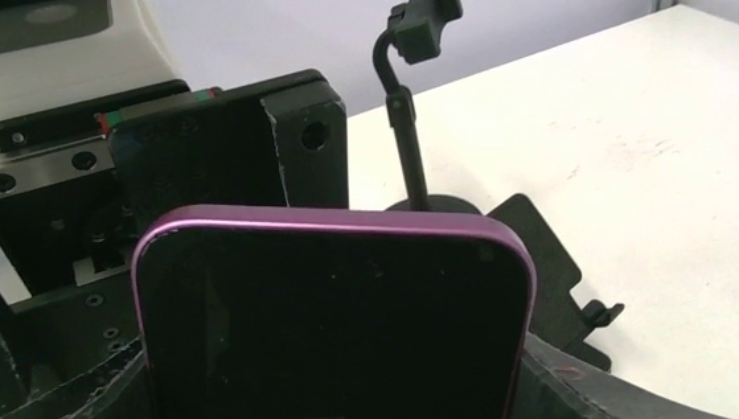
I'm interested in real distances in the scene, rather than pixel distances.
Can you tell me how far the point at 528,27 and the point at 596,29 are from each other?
0.112 m

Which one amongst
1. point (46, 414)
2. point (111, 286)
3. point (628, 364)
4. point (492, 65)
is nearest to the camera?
point (46, 414)

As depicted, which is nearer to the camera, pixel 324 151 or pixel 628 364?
pixel 324 151

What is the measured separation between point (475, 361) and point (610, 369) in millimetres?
319

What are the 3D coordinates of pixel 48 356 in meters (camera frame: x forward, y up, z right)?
(0.166, -0.045, -0.098)

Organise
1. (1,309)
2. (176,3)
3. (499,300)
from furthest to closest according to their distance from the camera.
(176,3) > (1,309) > (499,300)

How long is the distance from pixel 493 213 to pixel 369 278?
269 millimetres

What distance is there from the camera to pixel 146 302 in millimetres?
99

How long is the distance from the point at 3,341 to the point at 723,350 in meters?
0.413

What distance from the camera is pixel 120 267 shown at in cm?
17.1

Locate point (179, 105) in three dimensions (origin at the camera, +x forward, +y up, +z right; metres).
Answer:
(0.145, 0.026, -0.048)

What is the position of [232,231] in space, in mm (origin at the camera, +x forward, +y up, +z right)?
(96, -4, -23)

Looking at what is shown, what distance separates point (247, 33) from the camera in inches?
28.04

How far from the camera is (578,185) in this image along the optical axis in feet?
1.813

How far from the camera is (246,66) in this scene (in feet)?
2.395

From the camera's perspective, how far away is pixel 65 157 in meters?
0.147

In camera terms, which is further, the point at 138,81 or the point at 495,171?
the point at 495,171

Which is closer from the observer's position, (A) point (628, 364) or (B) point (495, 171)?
(A) point (628, 364)

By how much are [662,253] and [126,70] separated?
0.437 metres

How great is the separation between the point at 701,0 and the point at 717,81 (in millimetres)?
207

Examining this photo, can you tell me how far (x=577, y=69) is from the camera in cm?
73.5

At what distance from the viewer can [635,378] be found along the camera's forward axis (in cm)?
37.8

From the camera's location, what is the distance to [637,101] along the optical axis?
0.648 metres
